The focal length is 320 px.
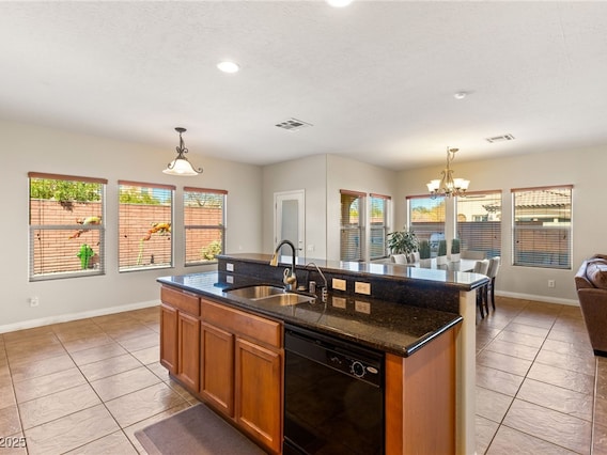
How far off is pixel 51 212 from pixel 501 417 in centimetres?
579

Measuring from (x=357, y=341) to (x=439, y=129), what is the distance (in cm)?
387

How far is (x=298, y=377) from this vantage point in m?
1.72

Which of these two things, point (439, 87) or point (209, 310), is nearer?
point (209, 310)

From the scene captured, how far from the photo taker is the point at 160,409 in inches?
98.0

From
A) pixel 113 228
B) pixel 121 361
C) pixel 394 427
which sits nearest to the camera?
pixel 394 427

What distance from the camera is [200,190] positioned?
6.09 metres

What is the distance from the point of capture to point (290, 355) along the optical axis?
5.79ft

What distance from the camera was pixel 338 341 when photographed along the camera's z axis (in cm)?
154

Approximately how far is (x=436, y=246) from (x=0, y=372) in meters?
7.19

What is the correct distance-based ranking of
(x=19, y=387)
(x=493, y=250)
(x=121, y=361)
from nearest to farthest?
1. (x=19, y=387)
2. (x=121, y=361)
3. (x=493, y=250)

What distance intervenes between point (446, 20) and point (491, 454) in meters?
2.80

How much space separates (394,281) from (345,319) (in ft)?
1.68

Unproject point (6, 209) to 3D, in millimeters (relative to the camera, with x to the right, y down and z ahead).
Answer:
(-3887, -233, 4250)

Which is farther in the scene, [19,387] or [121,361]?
[121,361]

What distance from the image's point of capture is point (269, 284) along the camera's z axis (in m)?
2.81

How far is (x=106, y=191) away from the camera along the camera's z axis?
16.5 feet

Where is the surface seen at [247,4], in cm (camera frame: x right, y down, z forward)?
(-34, -138, 198)

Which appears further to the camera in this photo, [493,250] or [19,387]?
[493,250]

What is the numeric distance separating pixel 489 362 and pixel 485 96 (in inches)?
108

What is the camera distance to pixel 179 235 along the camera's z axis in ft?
19.2

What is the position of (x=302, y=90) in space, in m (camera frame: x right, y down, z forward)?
(0.00, -1.38, 3.22)

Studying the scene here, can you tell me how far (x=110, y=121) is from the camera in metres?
4.17
